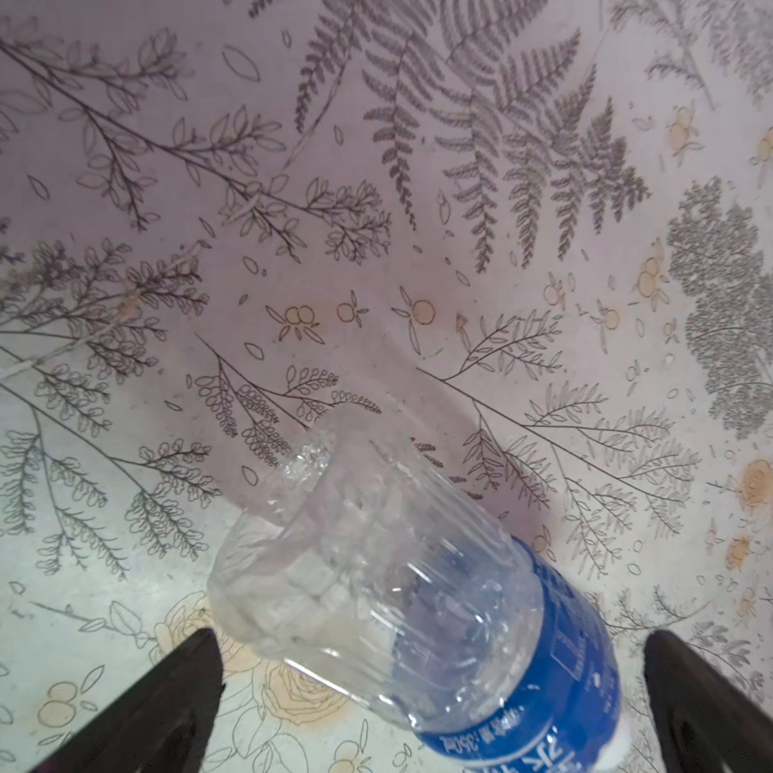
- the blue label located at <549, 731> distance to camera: 117 mm
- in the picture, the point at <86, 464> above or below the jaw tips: above
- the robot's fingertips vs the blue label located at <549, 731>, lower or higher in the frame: higher
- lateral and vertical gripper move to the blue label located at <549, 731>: 30 mm right, 40 mm down
